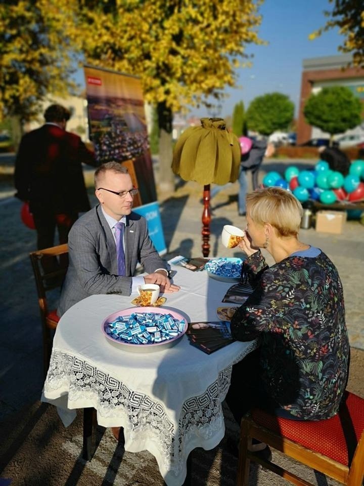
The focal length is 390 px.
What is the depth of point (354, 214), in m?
9.398
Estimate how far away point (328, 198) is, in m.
8.383
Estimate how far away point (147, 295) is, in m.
2.396
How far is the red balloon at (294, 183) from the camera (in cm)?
938.3
